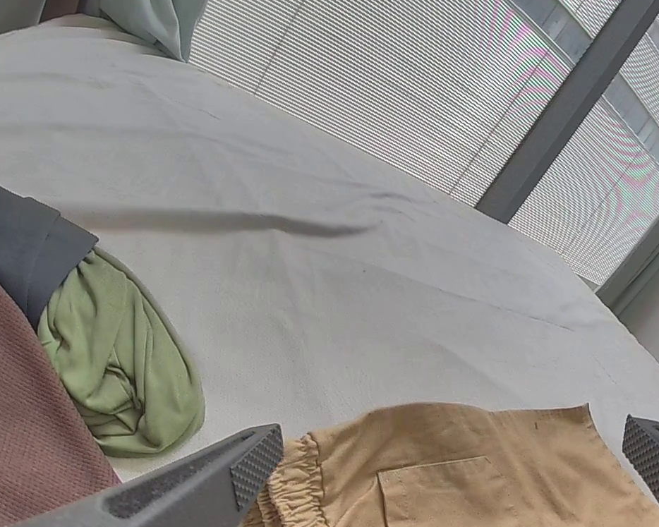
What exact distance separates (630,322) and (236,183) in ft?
6.89

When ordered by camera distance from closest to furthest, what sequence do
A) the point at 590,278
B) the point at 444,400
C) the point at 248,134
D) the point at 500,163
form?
the point at 444,400 < the point at 248,134 < the point at 500,163 < the point at 590,278

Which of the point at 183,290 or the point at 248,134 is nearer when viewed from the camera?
the point at 183,290

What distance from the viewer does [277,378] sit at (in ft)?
1.04

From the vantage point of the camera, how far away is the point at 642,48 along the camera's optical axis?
3.225 ft

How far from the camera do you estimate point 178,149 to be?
0.54m

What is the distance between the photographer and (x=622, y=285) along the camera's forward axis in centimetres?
154.6

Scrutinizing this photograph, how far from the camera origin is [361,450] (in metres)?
0.22

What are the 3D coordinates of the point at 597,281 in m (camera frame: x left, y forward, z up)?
(-1.458, 1.648, -0.115)

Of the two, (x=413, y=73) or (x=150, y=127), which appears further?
(x=413, y=73)

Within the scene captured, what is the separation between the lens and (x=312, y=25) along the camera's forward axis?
977 millimetres

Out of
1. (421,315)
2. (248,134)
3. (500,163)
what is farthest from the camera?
(500,163)

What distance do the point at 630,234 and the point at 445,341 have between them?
1.78 metres

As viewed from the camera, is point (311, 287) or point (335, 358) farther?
point (311, 287)

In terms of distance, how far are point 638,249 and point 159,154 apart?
2.08m

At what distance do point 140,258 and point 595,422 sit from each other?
63.5cm

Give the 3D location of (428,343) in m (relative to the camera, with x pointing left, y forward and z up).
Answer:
(-0.122, 0.447, -0.102)

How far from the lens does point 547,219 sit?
55.86 inches

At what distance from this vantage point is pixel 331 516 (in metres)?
0.19

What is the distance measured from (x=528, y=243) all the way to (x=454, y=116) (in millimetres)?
579

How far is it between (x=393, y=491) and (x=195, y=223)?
1.108ft

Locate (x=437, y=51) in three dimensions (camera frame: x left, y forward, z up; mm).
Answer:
(-320, 1055, 701)

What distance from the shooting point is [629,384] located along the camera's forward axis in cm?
61.2
